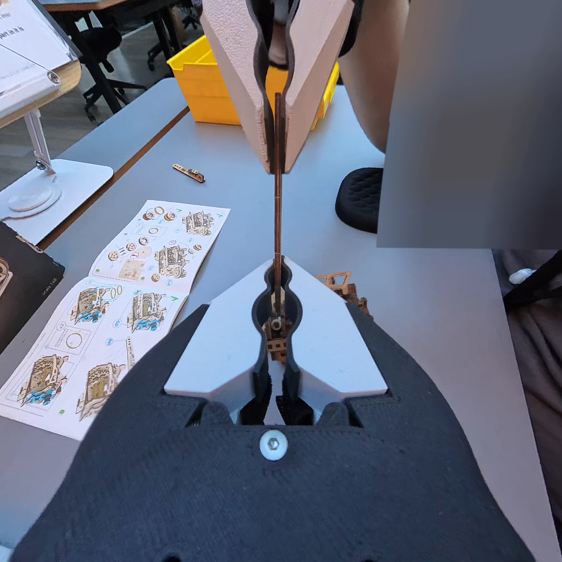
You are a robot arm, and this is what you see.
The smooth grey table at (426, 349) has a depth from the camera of 233 mm.
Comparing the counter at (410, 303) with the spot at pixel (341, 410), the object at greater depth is the counter at (410, 303).
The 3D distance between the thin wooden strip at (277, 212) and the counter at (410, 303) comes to 210 mm.
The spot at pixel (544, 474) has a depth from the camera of 209 mm.
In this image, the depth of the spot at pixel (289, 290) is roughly 104 mm.
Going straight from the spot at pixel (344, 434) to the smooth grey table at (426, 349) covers 225 mm.
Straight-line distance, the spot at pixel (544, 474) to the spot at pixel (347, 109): 628 mm.
